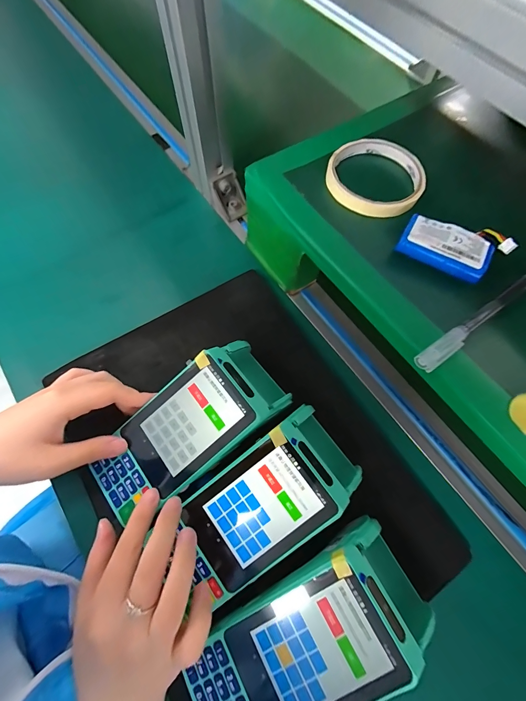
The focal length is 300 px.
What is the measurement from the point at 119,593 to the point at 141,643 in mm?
30

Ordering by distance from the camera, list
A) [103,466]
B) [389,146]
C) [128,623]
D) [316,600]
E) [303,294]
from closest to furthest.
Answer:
[128,623], [316,600], [103,466], [389,146], [303,294]

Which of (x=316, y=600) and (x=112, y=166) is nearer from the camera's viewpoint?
(x=316, y=600)

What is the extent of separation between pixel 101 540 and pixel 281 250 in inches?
11.53

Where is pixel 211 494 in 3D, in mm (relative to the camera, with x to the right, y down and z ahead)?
(-40, 110, 232)

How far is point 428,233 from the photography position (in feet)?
0.78

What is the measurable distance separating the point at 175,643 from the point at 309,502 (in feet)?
0.38

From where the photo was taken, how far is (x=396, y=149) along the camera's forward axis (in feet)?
0.94

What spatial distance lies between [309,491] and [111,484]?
0.528 ft

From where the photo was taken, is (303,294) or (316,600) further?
(303,294)

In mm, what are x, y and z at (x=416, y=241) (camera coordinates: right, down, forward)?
(120, -85, 237)

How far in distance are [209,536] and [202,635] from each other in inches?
3.17

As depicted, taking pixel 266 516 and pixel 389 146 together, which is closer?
pixel 266 516

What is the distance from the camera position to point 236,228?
0.40 meters

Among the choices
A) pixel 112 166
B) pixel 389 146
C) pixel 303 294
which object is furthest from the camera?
pixel 112 166

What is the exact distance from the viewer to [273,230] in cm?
30.3

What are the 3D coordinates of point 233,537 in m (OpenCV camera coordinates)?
(-0.022, 0.139, 0.225)

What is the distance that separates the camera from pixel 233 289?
348mm

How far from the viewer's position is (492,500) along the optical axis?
279mm

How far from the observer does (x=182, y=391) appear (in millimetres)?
252

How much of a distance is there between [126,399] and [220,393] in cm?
8.0

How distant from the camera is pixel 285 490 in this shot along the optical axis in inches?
8.78

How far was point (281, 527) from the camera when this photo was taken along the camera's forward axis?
21.9 centimetres
